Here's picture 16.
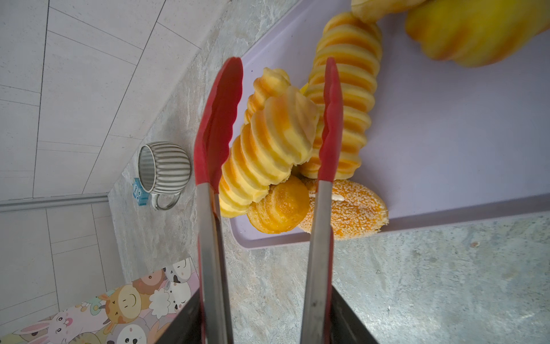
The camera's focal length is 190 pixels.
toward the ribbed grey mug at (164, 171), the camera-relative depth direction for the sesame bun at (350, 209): farther
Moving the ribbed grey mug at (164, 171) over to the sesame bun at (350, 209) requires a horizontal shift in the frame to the right.
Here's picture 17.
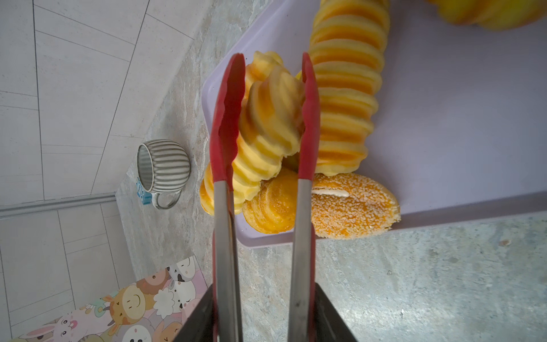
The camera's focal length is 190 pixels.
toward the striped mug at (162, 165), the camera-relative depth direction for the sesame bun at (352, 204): farther
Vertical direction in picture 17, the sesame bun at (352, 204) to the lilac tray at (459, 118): up.
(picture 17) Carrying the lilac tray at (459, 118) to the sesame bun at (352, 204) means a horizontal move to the left in the frame.
